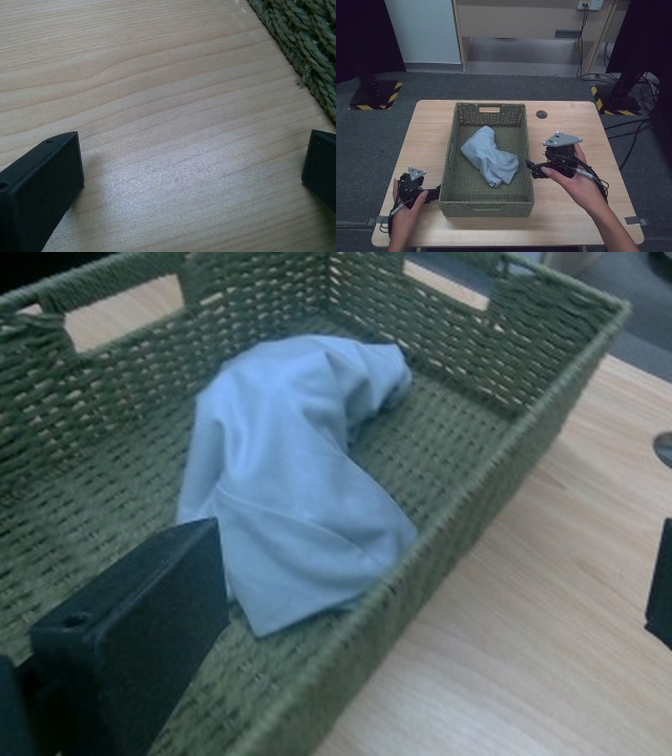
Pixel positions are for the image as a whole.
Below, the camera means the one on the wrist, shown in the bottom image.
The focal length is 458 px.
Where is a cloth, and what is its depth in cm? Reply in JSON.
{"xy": [288, 482], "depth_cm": 24.3}
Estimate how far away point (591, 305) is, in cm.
29.3
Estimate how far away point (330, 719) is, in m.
0.217
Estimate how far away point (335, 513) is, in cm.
25.2
